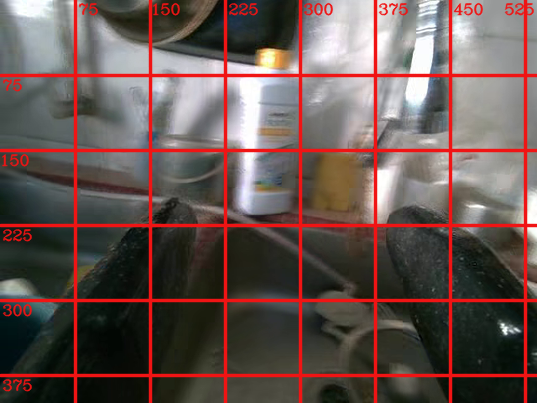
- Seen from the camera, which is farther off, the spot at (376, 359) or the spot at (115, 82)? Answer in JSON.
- {"value": "spot at (115, 82)"}
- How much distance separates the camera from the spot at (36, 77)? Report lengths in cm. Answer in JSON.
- {"value_cm": 56.9}
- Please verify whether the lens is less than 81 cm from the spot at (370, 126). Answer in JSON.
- {"value": true}
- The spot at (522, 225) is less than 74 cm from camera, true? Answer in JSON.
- {"value": true}
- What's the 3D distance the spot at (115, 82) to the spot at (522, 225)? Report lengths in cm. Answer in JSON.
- {"value_cm": 63.7}
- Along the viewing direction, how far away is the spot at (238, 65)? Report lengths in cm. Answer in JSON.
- {"value_cm": 51.5}
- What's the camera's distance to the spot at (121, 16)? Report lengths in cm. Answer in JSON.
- {"value_cm": 45.0}
